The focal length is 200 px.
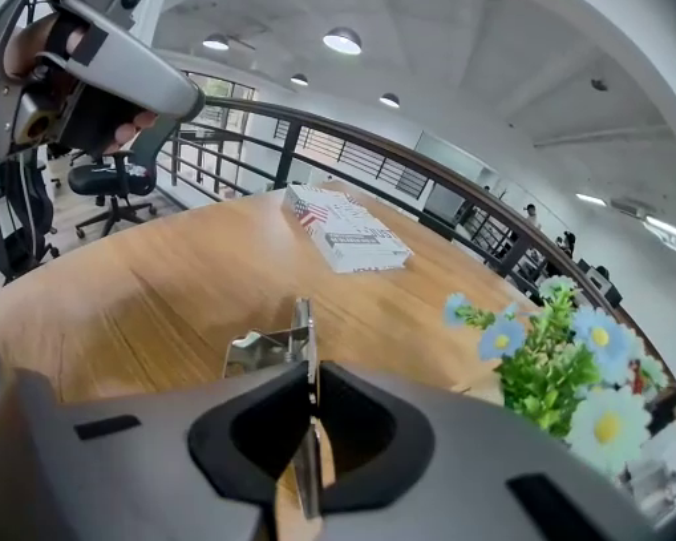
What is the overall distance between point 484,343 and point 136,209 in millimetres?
1886

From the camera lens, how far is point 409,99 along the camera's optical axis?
3994 millimetres

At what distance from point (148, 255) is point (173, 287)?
6.4 cm

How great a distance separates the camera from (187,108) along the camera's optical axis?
0.228ft

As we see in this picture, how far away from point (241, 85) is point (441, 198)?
7116 mm

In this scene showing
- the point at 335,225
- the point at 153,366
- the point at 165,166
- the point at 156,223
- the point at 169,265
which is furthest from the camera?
the point at 165,166

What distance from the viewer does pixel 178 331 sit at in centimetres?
13.8

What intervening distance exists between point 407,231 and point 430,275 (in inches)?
7.65

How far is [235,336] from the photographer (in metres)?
0.16

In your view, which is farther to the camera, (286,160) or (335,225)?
(286,160)

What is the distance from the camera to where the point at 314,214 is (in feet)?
1.09

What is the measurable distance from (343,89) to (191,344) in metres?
6.60

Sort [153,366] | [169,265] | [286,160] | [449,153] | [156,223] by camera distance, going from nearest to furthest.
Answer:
[153,366]
[169,265]
[156,223]
[286,160]
[449,153]

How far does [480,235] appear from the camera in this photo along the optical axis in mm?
4253

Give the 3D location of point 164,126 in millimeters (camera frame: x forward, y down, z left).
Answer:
(889, -1005, 1189)

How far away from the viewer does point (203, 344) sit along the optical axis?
141mm

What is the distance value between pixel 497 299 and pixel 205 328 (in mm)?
637

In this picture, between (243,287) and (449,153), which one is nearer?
(243,287)

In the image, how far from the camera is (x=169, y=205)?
1.35 m

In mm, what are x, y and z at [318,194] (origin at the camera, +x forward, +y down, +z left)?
(416, -166, 42)

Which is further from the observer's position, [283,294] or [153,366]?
[283,294]

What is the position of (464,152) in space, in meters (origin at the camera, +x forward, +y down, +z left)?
(4.487, -3.136, -3.478)

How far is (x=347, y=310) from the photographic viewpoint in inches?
9.51
